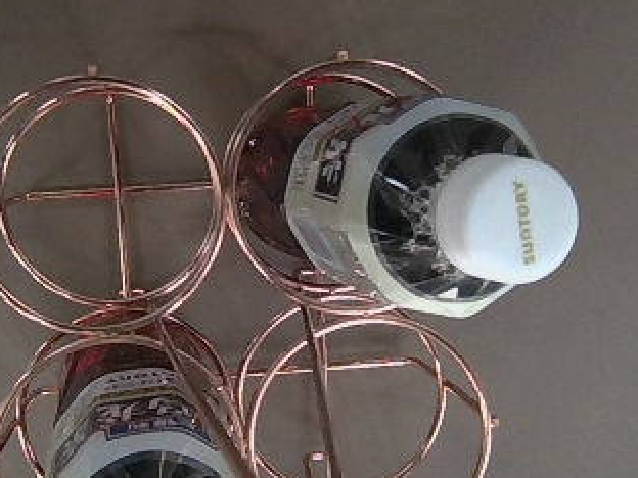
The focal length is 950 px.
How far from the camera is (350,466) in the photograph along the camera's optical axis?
454mm

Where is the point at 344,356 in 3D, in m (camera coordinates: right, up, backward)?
(0.012, -0.055, -0.446)

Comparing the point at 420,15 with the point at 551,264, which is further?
the point at 420,15

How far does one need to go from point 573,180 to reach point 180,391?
22.4cm

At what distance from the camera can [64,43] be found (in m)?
0.412

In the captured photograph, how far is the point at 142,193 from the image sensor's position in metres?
0.424

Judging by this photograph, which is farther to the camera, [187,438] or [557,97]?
[557,97]

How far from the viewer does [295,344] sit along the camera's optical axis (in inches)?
17.37

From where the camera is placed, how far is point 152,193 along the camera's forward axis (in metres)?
0.425

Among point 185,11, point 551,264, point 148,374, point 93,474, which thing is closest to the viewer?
point 551,264

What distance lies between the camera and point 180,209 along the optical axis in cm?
42.8

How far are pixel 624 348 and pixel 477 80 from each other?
0.147 metres

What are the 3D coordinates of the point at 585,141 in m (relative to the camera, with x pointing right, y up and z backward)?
(0.122, 0.044, -0.445)

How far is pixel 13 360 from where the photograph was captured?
16.86 inches

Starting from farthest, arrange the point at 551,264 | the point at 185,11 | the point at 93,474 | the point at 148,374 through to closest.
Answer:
the point at 185,11
the point at 148,374
the point at 93,474
the point at 551,264

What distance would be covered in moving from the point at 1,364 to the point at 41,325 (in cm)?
2.6

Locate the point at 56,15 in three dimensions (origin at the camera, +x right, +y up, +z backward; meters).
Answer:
(-0.114, 0.097, -0.410)

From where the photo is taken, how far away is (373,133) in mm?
273

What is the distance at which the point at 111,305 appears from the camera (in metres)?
0.420

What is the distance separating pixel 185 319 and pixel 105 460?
0.176m

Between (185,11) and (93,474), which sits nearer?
(93,474)

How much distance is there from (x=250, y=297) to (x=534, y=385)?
14.3 cm

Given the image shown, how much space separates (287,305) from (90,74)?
0.136m
